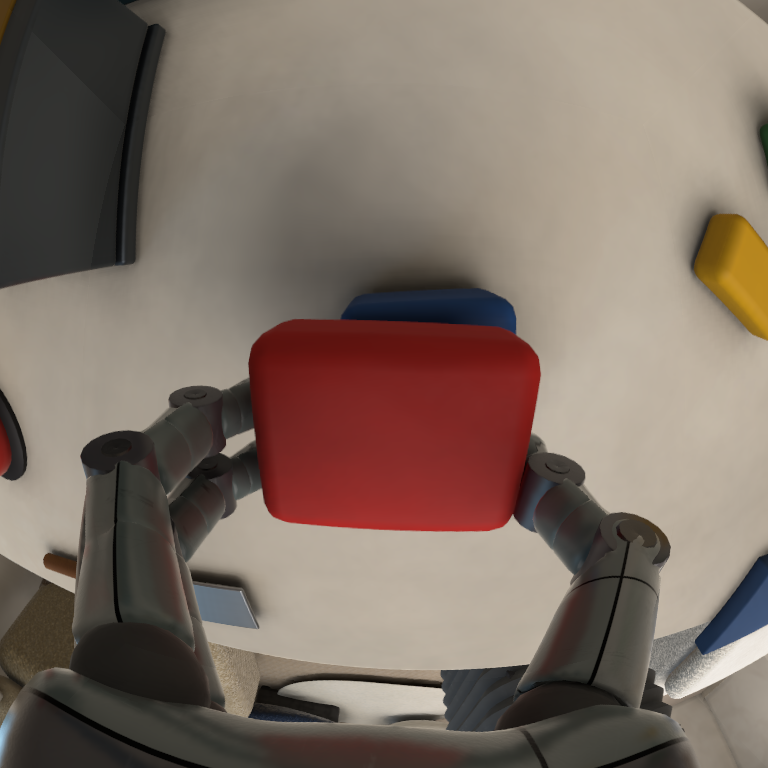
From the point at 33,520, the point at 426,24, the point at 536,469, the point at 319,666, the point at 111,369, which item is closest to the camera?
the point at 536,469

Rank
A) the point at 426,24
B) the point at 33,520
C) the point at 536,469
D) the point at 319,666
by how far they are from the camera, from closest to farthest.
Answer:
the point at 536,469
the point at 426,24
the point at 33,520
the point at 319,666

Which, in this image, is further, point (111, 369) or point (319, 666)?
point (319, 666)

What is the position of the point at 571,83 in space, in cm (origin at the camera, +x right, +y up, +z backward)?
(9.4, 15.1, -13.5)

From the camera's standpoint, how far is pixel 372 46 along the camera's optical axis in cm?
13.3

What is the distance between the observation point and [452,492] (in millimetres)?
101

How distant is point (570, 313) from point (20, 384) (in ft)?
1.210

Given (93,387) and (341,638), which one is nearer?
(93,387)

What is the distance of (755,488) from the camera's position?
0.222 meters

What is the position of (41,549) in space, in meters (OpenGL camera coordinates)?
(-0.358, -0.173, -0.260)

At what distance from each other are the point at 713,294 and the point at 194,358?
0.306 metres

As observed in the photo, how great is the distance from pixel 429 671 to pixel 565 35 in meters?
2.220

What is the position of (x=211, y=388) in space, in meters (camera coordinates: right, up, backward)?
(-0.051, -0.001, -0.105)

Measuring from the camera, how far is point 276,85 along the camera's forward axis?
0.459 feet

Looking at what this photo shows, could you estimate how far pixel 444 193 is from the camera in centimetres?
15.9

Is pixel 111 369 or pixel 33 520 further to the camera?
pixel 33 520

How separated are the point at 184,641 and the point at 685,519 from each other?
338mm

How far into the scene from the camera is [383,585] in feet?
0.799

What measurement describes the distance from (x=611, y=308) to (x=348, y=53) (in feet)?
0.607

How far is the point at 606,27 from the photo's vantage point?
11.8 centimetres

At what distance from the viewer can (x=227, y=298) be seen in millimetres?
177

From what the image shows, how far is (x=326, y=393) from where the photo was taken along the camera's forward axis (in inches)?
3.66

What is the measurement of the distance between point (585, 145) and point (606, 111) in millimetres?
27
